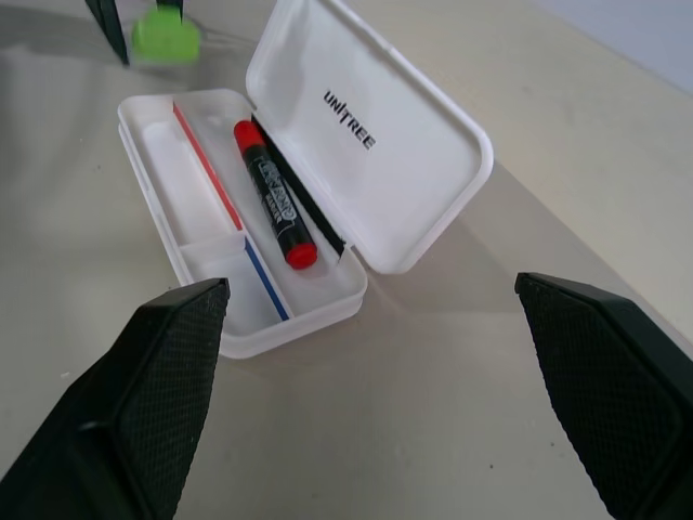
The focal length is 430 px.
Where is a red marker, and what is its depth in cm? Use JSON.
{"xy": [299, 249], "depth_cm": 22.8}
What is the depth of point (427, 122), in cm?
20.9
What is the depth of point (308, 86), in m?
0.265
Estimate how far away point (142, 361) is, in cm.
6.3
